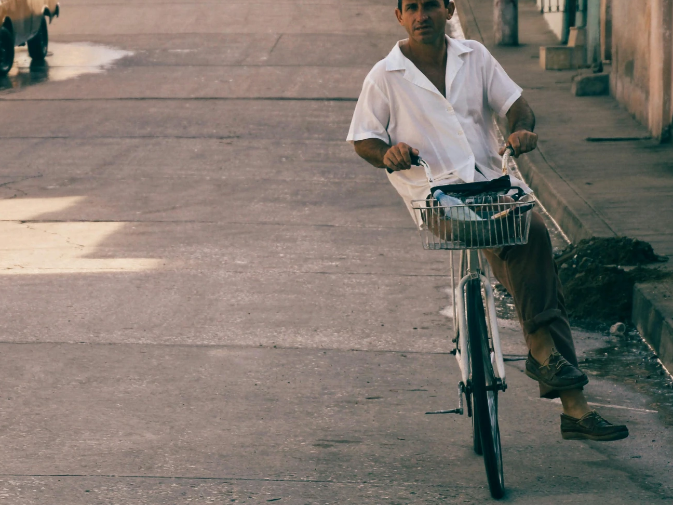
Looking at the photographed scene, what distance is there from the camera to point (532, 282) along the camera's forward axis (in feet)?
18.7

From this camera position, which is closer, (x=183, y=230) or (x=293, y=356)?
(x=293, y=356)

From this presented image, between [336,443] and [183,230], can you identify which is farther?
[183,230]

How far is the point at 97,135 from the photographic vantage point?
16249mm

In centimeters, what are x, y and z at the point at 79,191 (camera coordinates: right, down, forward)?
(-211, -49, 1287)

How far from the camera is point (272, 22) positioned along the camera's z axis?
25770mm

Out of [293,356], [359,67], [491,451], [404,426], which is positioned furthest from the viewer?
[359,67]

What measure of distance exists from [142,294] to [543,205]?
4.79m

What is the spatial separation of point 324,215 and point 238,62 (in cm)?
1053

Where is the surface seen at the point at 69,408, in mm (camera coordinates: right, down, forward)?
(-1081, 633, 6380)

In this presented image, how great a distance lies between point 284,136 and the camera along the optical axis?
16.3 metres

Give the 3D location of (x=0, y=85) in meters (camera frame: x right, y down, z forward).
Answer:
(-4.43, -2.20, 20.70)

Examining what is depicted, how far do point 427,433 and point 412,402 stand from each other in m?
0.50

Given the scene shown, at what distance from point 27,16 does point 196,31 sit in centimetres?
373

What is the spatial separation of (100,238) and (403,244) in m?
2.07

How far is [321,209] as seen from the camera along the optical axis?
483 inches

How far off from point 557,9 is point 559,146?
9364 mm

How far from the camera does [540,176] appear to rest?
13.4 metres

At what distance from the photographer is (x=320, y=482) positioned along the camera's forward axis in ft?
17.8

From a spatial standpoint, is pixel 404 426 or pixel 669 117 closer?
pixel 404 426

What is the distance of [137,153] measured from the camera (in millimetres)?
15057

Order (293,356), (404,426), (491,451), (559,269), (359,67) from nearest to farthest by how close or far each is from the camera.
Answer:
(491,451), (404,426), (293,356), (559,269), (359,67)

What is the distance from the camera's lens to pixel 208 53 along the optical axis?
2296cm
